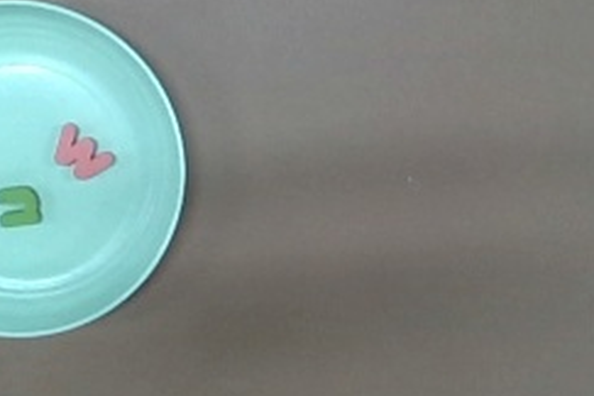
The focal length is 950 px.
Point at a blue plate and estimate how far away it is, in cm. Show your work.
Position in the image: (15, 165)
Edge pixels: (14, 1), (14, 336)
Apparent span = 336 − 1 = 335 px
True span ≈ 19.6 cm
Depth = focal length × true span / apparent span = 950 × 19.6 / 335 = 55.6 cm
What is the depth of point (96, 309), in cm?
55.3
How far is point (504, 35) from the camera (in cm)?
55.6
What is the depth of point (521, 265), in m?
0.57
